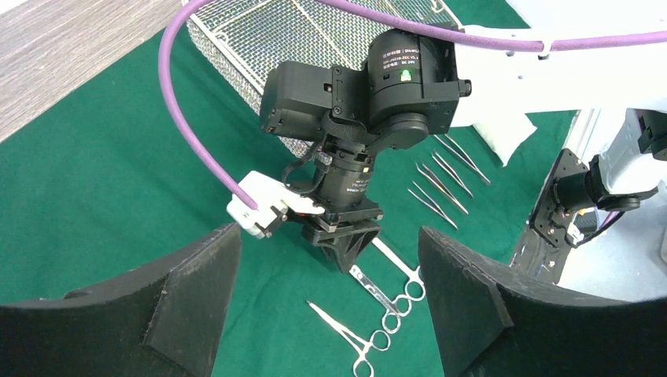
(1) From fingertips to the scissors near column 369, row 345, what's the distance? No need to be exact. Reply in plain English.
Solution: Roughly 34 centimetres.
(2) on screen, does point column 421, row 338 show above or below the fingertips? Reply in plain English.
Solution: In the photo, point column 421, row 338 is below the fingertips.
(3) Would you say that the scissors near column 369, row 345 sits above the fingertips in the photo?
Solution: No.
